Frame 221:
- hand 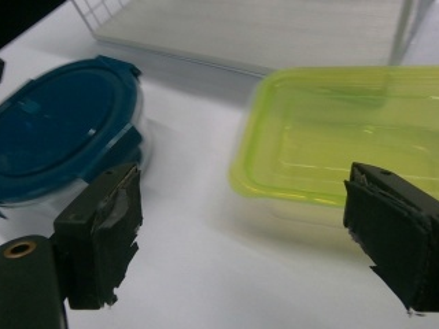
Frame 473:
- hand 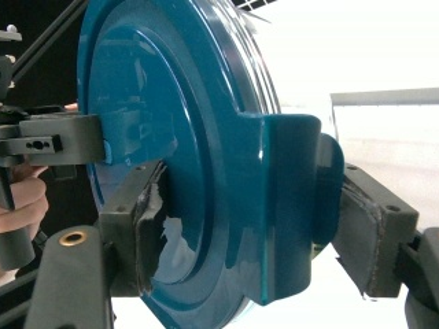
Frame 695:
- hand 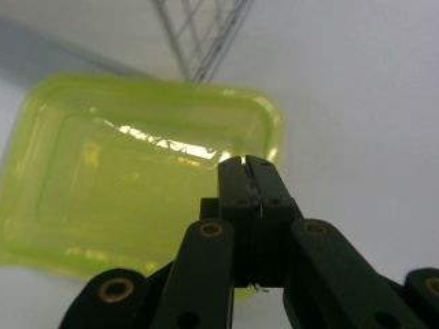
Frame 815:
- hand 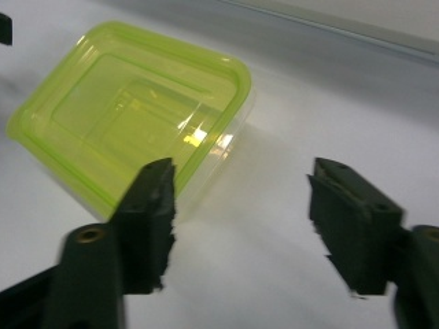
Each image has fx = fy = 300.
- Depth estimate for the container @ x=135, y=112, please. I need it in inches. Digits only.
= 9.0
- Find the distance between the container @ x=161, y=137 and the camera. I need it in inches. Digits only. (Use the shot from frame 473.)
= 3.8
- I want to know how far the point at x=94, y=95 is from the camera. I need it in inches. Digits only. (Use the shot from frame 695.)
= 7.0
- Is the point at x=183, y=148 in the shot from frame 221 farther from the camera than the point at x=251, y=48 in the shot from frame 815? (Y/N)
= Y
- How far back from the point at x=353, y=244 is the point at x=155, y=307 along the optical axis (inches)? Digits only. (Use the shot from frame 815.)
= 3.9
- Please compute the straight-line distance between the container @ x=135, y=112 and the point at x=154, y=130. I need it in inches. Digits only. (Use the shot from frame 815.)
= 1.0
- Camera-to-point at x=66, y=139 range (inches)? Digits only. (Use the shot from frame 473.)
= 5.9
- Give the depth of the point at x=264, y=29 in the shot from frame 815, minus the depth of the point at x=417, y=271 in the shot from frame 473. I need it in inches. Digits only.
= 7.0
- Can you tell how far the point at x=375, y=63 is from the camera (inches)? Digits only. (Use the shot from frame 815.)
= 7.8
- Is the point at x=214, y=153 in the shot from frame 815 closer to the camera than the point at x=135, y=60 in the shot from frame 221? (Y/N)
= Y
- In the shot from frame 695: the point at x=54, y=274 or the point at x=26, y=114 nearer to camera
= point at x=26, y=114
